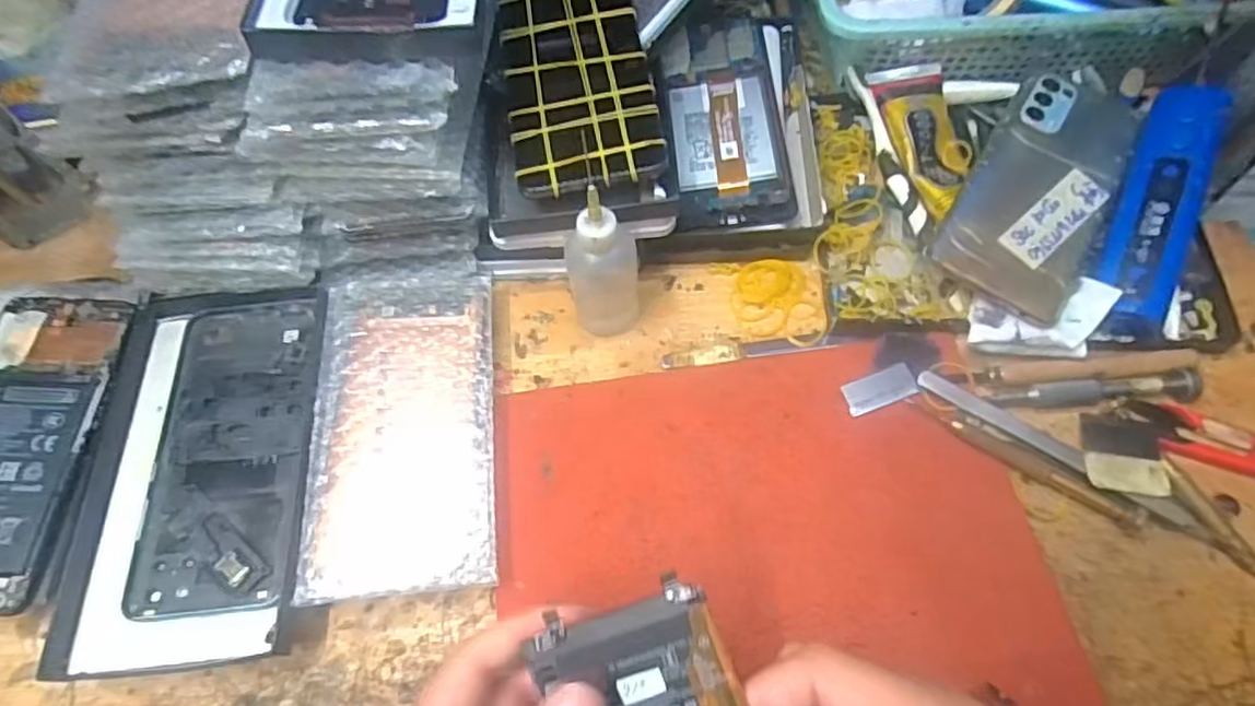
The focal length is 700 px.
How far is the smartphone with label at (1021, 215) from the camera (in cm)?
38.4
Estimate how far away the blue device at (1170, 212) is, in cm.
36.4
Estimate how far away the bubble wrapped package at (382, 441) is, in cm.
35.4
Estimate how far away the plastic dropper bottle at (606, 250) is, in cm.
34.9
